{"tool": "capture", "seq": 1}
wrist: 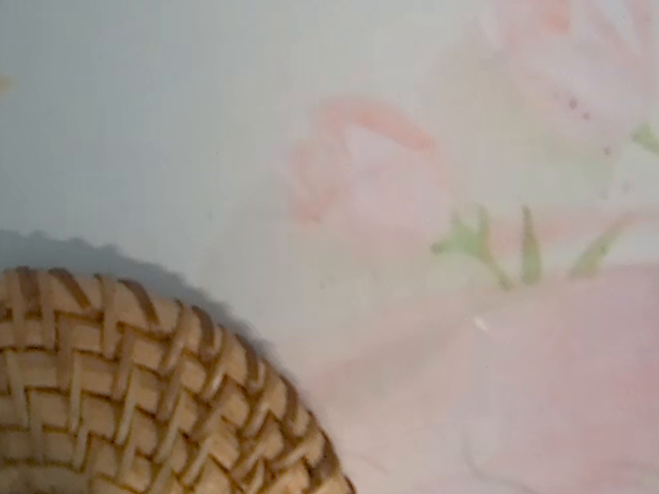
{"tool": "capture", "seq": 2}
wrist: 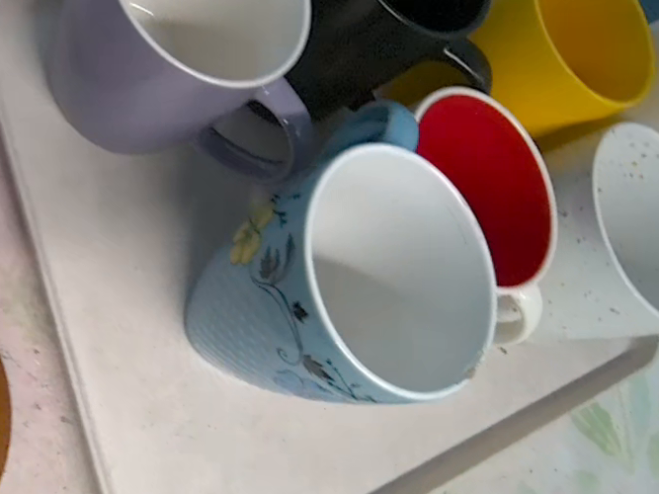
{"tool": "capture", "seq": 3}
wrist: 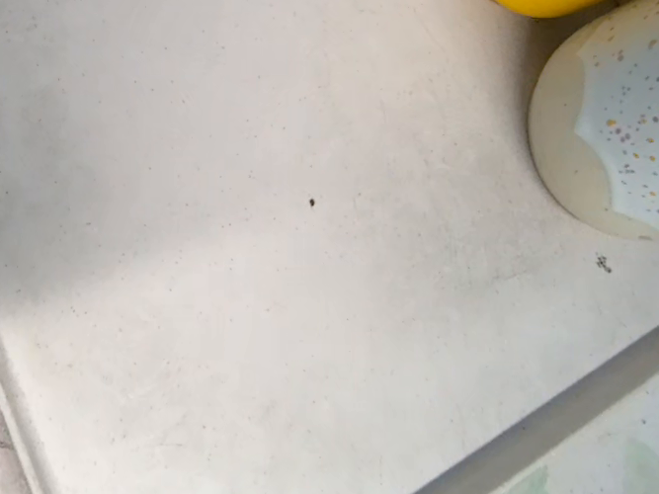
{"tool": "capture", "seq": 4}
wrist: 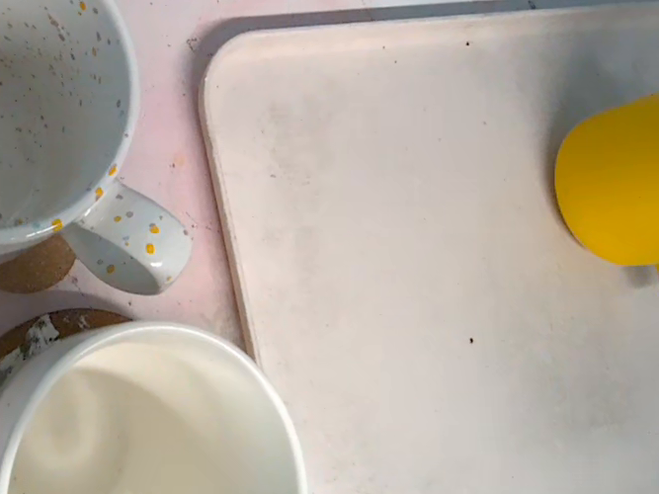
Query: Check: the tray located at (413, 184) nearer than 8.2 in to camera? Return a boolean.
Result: false
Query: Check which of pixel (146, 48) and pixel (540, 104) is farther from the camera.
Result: pixel (540, 104)
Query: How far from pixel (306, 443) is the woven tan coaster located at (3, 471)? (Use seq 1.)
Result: 1.7 in
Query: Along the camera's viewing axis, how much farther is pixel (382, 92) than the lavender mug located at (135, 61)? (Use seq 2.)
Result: 4.1 in
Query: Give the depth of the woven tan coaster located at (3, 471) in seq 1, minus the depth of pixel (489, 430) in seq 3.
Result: -8.2 in
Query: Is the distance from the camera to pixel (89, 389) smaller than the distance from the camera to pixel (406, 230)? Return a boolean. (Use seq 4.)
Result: true
